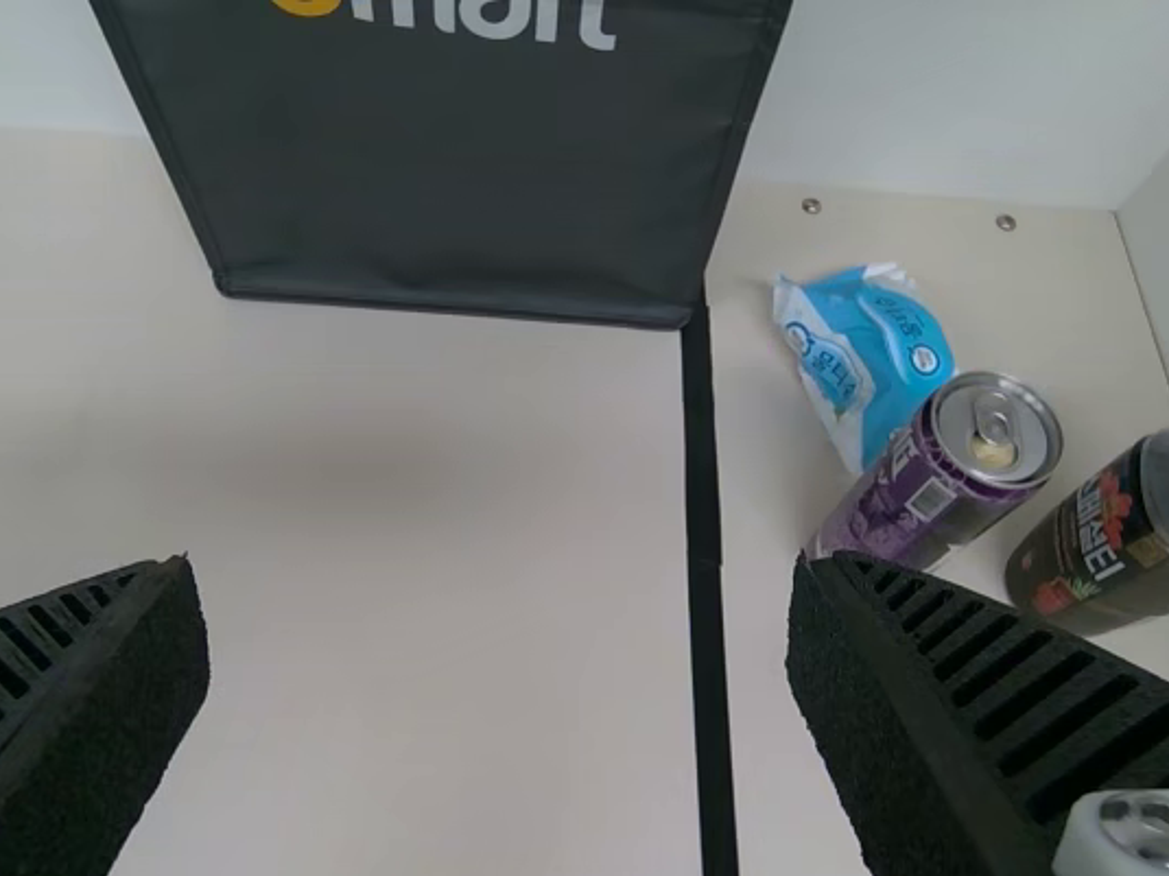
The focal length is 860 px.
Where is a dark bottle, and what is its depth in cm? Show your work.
Position in the image: (1117, 536)
Opposite edges: (1118, 458), (1160, 614)
Apparent span = sqrt((1160 - 1118)^2 + (614 - 458)^2) = 162 px
Physical span: about 7.8 cm
Depth = focal length * physical span / apparent span = 860 * 7.8 / 162 = 41.4 cm
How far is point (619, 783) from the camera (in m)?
0.420
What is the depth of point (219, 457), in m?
0.478
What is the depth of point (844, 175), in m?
0.591
